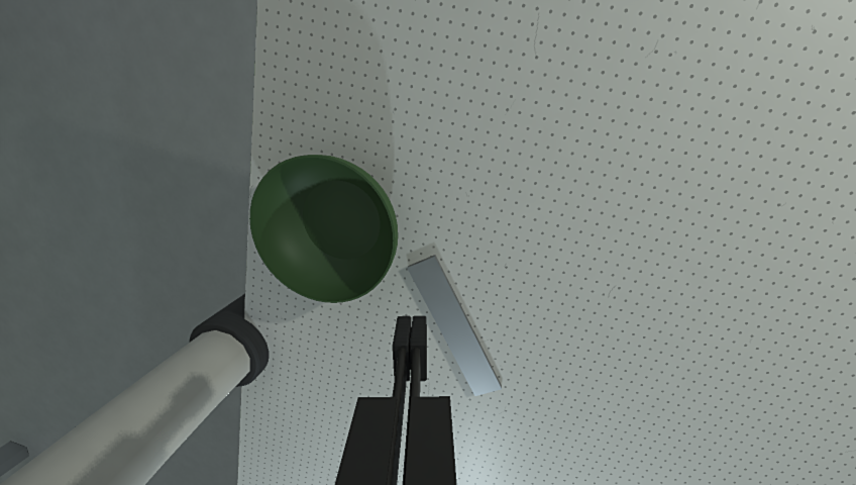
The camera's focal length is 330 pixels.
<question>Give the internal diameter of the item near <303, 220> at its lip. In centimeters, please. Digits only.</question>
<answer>12.7</answer>
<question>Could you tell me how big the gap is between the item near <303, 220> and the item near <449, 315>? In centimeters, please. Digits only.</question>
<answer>2.4</answer>
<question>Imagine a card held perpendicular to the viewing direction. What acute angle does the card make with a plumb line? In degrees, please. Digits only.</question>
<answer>69</answer>
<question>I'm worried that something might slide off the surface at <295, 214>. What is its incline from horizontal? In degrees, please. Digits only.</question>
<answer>36</answer>
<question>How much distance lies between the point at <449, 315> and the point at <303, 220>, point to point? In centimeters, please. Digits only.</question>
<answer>17.4</answer>
